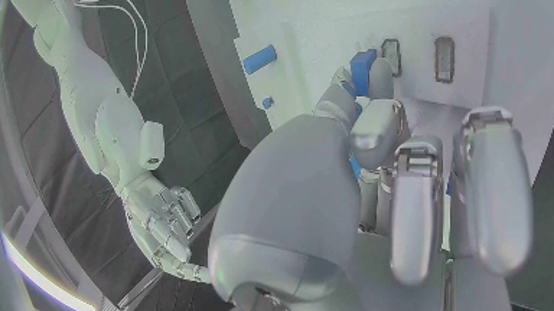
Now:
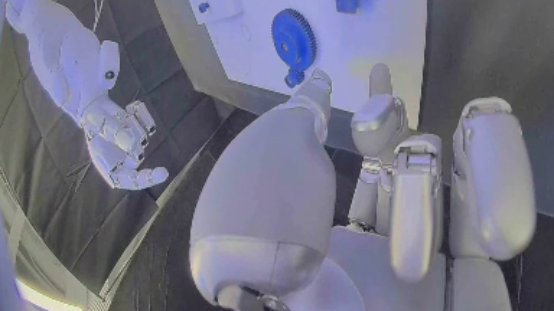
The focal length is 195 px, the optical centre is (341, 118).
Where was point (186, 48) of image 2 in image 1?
[236, 108]
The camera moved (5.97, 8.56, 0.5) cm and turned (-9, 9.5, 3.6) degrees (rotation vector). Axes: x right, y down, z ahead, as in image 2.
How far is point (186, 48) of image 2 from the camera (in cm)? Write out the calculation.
Same point in image 1: (236, 108)
Lens distortion: too large to triangulate
Depth ≈ 44.3 cm
